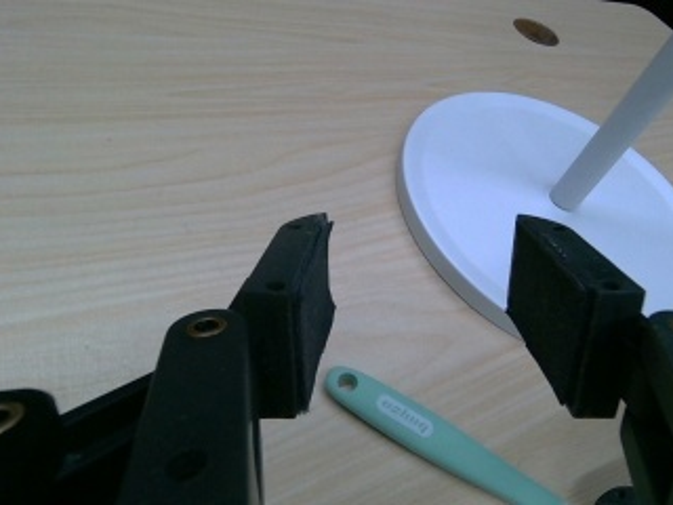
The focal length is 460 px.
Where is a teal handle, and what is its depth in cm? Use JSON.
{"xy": [415, 426], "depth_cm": 17.8}
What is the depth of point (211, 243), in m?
0.211
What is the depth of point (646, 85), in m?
0.222
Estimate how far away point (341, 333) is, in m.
0.202
